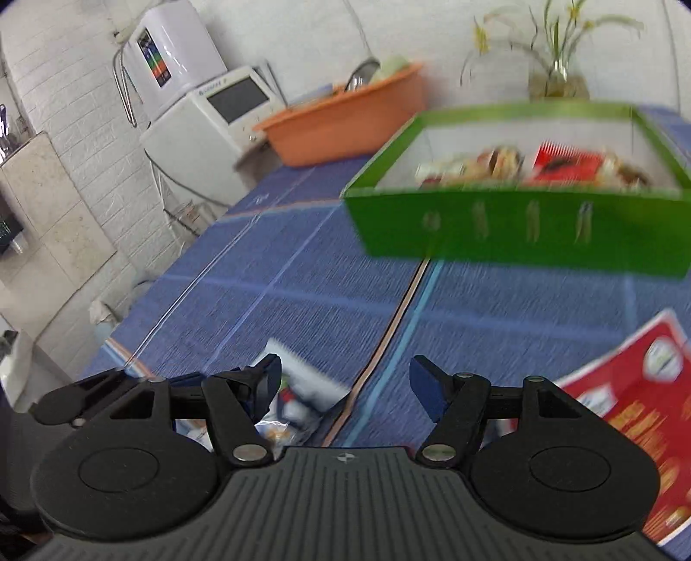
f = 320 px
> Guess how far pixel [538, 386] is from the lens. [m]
The range from the camera to pixel [538, 386] is 0.076 m.
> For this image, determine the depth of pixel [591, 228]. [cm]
The z-distance from the camera to pixel [591, 228] is 15.8 cm.
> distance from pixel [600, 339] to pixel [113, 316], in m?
The vector from pixel [600, 339] to pixel [113, 316] has a length of 1.083 m.
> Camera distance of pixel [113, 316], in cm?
Measured from the camera, pixel [113, 316] is 79.4 cm away.
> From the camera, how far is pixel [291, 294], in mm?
The distance between the lens and pixel [291, 294] is 300 mm.
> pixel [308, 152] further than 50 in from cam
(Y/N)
N.
